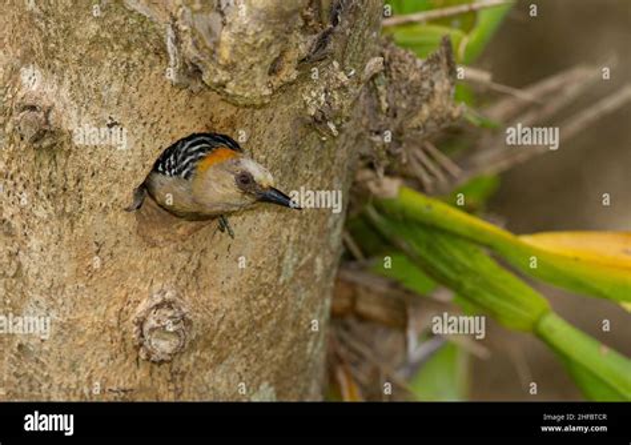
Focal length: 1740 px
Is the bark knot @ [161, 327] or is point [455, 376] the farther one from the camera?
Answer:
point [455, 376]
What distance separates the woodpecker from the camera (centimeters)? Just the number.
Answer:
82.8
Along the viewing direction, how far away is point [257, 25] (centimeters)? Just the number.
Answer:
73.5
